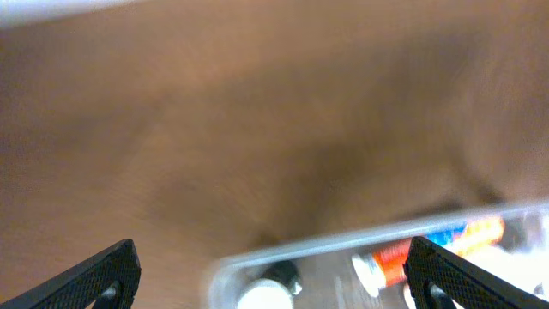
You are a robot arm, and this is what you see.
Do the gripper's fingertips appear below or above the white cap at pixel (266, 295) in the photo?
above

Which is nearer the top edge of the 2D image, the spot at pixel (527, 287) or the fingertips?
the fingertips

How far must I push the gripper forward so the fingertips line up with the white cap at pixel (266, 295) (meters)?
0.05 m

